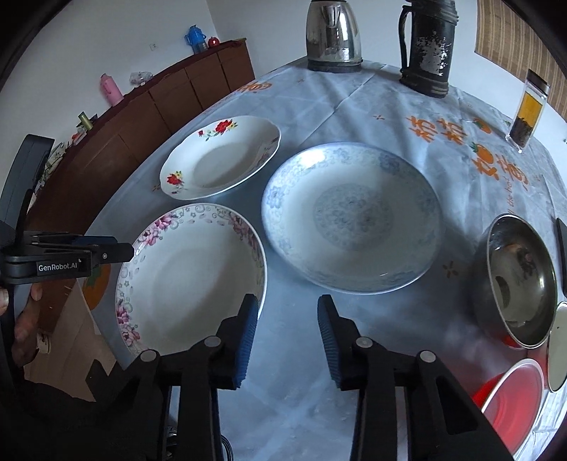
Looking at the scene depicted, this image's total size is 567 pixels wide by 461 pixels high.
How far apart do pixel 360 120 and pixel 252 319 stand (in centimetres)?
34.7

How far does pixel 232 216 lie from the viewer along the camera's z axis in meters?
0.205

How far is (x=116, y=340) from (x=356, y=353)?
270 mm

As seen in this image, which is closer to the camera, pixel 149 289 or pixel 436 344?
pixel 436 344

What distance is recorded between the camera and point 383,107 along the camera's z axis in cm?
32.3

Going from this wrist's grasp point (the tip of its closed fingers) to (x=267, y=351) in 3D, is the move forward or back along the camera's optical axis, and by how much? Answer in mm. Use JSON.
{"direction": "forward", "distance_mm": 39}

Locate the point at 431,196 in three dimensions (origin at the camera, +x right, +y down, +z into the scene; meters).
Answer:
(0.148, -0.049, 0.182)

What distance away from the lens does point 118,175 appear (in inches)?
53.69

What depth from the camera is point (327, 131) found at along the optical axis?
298 millimetres

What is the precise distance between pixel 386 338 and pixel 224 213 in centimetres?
19.0

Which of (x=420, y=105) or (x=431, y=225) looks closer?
(x=431, y=225)

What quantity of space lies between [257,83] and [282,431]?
67.0cm

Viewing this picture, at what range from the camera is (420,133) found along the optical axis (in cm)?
27.5

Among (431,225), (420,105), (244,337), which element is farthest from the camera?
(420,105)

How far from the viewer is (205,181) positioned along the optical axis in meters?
0.274

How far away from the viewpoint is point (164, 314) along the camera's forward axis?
0.193m

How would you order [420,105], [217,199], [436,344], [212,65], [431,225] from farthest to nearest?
1. [212,65]
2. [420,105]
3. [217,199]
4. [431,225]
5. [436,344]

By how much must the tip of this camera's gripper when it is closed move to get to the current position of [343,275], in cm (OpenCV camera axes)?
(4.8, -0.9, 5.1)

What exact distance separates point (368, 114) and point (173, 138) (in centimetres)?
38.4

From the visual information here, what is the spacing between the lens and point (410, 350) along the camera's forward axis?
147 mm

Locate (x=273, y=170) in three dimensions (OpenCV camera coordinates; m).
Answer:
(-0.015, -0.094, 0.267)

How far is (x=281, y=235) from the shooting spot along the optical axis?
0.198 meters

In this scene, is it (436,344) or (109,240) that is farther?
(109,240)

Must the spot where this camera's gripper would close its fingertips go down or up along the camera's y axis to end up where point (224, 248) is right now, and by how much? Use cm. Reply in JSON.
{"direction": "up", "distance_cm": 3.2}

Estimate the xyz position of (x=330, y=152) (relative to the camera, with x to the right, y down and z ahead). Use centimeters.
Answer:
(5.2, -10.7, 23.4)

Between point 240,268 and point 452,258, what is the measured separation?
21.6 cm

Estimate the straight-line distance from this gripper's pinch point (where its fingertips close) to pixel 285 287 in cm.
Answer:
6.4
